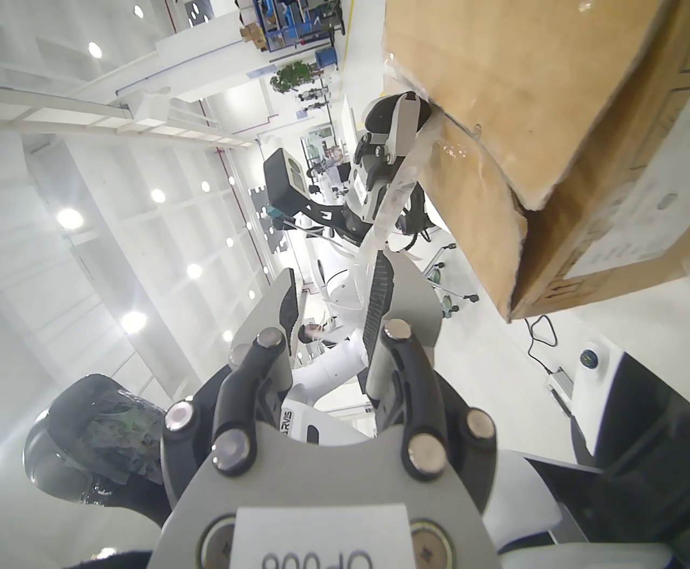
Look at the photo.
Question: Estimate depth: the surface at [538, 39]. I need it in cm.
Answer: approximately 9.1 centimeters

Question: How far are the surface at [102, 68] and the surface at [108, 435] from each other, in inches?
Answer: approximately 264.7 inches

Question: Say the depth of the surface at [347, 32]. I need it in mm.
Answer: approximately 3923 millimeters

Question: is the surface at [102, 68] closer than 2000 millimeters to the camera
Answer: no

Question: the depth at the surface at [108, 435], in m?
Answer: approximately 0.369 meters

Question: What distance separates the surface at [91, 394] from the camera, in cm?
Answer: approximately 40.4 centimeters

